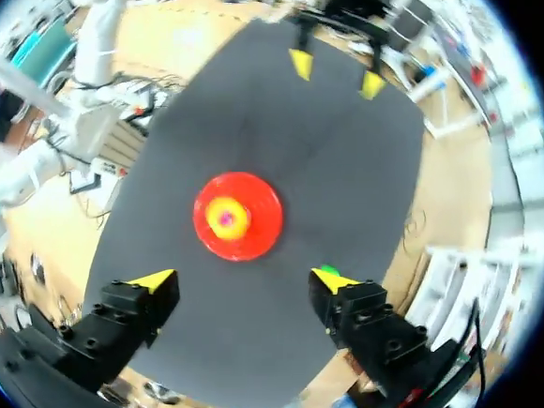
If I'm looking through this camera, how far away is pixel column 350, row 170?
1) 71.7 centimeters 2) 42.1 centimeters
2
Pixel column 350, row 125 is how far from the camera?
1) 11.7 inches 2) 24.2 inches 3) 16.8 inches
3
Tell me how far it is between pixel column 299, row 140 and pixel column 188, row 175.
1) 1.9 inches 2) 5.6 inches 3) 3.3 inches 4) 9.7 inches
4
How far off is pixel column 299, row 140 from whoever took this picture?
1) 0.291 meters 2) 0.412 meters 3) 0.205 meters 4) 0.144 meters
2
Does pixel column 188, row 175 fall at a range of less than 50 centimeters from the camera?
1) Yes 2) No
1
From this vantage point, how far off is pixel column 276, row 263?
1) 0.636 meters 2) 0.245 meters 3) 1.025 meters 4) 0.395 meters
4
